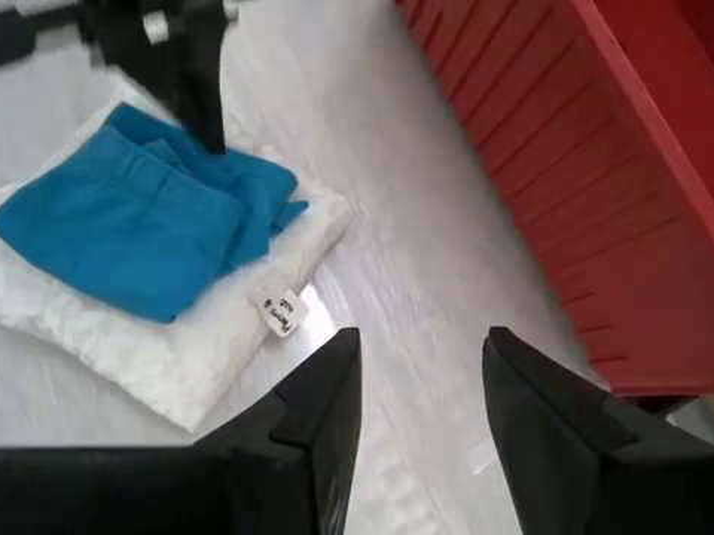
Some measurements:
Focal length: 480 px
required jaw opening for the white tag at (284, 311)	4.7 centimetres
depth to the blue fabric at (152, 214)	38.0 centimetres
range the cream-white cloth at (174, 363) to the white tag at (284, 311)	10.2 centimetres
